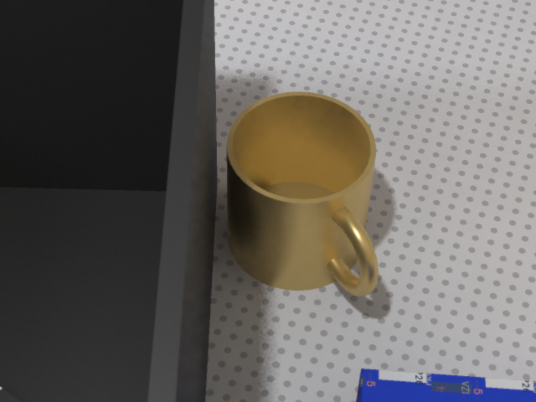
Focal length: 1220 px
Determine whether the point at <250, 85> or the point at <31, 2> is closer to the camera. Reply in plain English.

I'd say the point at <31, 2>.

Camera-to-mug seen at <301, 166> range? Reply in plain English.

Somewhere near 740 millimeters.

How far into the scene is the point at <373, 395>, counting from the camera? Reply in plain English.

About 621 millimeters.

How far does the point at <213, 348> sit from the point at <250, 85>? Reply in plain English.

Somewhere around 206 millimeters.

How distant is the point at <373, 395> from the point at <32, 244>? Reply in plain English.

Estimated: 229 millimeters.

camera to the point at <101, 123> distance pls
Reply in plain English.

It's roughly 699 millimeters from the lens.

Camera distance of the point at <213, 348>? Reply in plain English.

Roughly 679 millimeters from the viewpoint.

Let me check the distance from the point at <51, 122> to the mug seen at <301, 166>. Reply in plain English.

Just about 153 millimeters.

